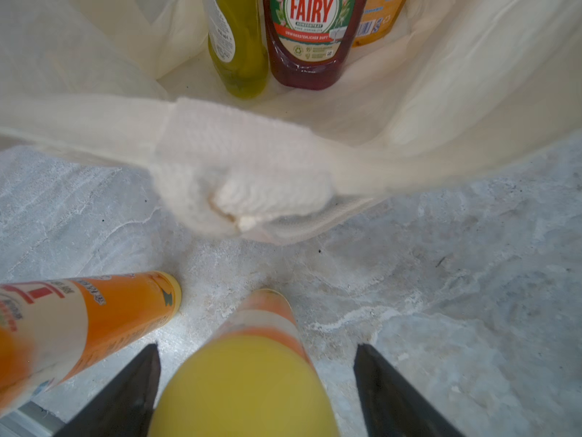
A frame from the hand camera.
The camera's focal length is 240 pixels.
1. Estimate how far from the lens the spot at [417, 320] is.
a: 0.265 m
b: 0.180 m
a
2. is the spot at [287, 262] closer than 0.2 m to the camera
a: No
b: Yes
a
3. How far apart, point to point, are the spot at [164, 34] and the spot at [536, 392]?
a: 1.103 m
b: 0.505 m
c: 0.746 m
b
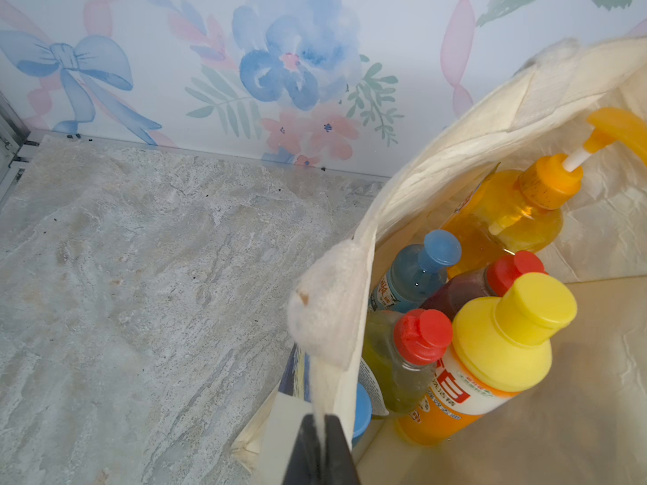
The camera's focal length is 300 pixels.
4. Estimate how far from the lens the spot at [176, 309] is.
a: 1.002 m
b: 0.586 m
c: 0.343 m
c
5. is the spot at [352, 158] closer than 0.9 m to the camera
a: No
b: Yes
b
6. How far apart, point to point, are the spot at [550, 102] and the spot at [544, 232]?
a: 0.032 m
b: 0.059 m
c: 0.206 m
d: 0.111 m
d
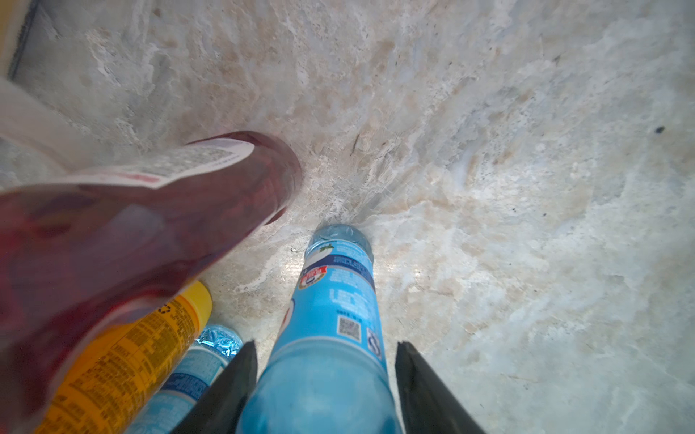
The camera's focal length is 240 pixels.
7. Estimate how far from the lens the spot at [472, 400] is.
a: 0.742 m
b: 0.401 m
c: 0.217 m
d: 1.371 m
c
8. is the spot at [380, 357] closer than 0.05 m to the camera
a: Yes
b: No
b
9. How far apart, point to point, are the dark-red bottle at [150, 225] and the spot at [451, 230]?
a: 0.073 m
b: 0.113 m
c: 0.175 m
c
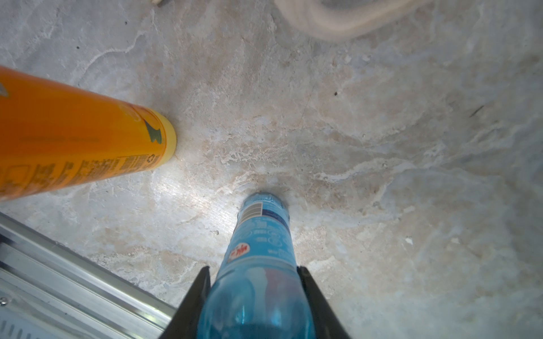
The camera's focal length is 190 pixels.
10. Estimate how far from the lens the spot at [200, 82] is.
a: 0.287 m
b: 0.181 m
b
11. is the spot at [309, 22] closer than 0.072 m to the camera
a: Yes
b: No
b
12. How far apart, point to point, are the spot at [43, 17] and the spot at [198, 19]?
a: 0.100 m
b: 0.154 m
b
